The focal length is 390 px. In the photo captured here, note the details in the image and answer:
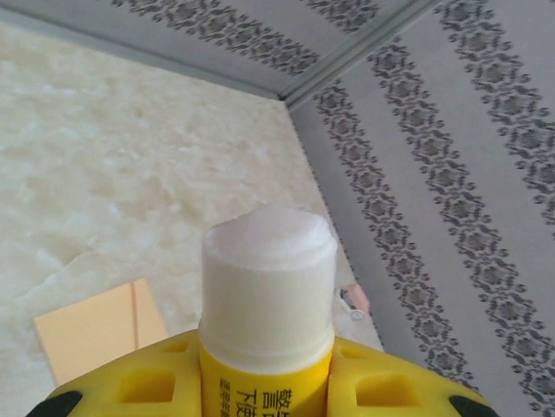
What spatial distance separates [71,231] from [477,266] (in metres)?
0.61

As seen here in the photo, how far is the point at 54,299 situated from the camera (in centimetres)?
31.4

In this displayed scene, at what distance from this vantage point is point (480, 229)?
2.130 ft

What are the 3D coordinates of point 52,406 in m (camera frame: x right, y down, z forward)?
(-0.036, 0.031, 0.059)

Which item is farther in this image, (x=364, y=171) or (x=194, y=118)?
(x=364, y=171)

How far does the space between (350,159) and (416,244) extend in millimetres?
207

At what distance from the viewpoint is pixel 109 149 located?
420 mm

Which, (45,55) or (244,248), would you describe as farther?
(45,55)

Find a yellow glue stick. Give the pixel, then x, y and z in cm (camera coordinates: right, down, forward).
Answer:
[266,270], at (-0.2, 1.0, 6.0)

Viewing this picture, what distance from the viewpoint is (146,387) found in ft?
0.23

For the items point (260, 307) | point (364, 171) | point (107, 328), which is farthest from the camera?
point (364, 171)

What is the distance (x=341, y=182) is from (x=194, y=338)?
0.73m

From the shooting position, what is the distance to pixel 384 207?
2.435 feet

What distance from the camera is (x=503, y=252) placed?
0.63 meters

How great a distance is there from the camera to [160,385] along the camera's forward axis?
2.81 inches

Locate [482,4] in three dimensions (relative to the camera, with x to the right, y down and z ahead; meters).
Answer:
(0.331, -0.329, 0.631)

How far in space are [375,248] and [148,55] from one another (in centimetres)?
52.5

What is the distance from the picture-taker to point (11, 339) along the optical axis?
0.28 metres
